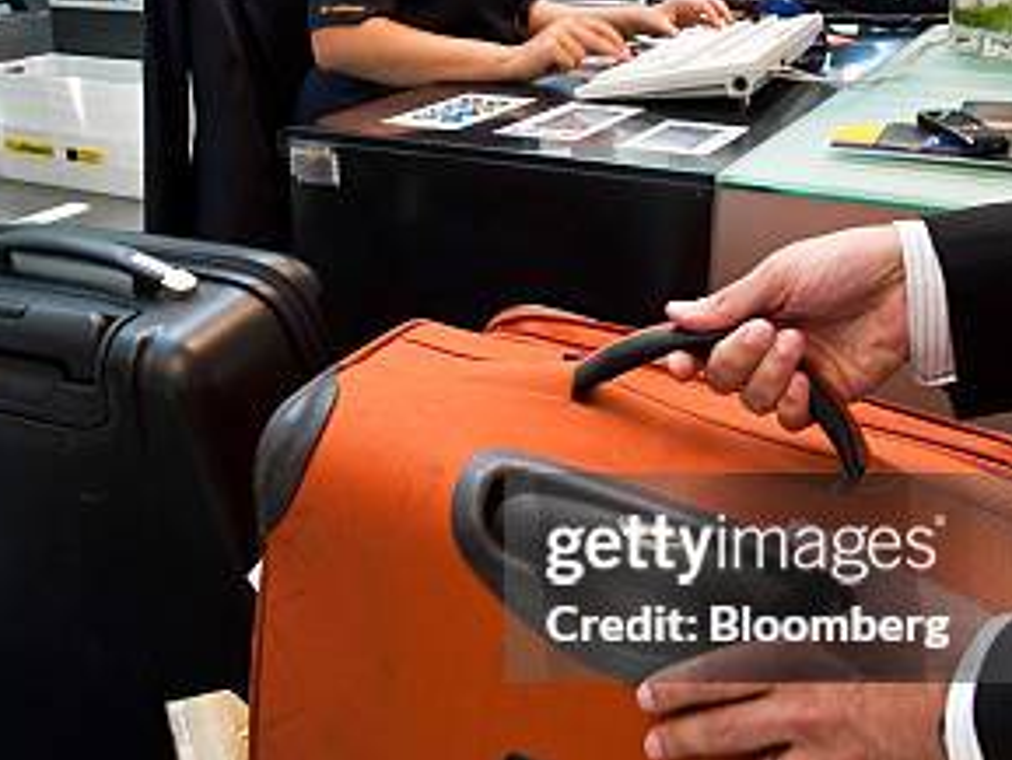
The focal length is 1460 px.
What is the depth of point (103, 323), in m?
1.082
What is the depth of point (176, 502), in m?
1.087
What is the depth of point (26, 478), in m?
1.136
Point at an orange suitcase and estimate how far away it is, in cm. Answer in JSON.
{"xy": [513, 709], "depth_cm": 87.8}
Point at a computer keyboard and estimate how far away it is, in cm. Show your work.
Pixel: (709, 61)
Edges: (572, 92), (824, 29)
Size in the image = √((824 − 572)² + (92 − 29)²) = 260 px
True size ≈ 31.3 cm
Depth = focal length × true size / size in the image = 1460 × 31.3 / 260 = 175.8 cm
